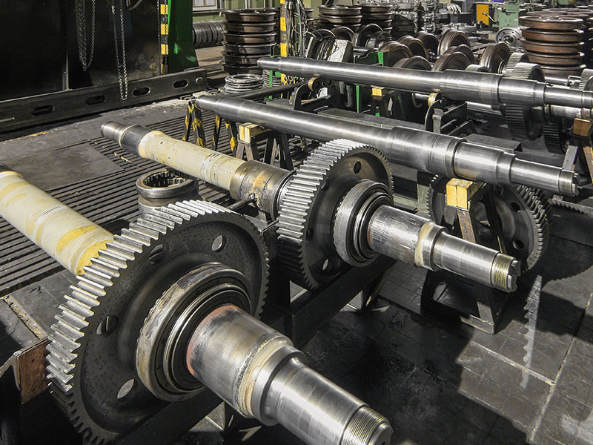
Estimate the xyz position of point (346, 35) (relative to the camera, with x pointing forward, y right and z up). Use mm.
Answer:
(7736, 831, 3094)

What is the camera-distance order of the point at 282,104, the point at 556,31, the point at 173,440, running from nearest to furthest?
the point at 173,440, the point at 282,104, the point at 556,31

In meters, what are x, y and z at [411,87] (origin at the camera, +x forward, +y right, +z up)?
(3.46, 0.86, 1.00)

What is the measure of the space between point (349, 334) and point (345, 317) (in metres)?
0.16

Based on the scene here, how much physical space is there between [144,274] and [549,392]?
204 centimetres

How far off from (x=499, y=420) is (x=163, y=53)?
6551mm

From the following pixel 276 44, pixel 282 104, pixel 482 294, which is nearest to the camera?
pixel 482 294

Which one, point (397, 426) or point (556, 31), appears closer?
point (397, 426)

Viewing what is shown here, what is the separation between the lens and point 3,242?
347 cm

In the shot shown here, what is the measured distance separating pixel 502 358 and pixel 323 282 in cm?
121

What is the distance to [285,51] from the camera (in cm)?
687

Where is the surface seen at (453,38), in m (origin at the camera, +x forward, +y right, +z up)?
(6.83, 2.31, 2.71)

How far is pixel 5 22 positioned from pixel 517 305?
20.0 ft

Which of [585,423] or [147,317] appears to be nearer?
[147,317]

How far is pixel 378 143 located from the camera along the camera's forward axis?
2679mm

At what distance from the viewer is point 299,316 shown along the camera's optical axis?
1853mm

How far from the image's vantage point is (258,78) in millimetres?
4800

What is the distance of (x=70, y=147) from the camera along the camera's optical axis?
197 inches

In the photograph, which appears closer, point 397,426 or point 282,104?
point 397,426

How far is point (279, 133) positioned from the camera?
383cm

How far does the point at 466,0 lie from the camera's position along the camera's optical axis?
49.5 ft

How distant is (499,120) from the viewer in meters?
4.85

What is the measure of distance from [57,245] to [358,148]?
4.01 ft
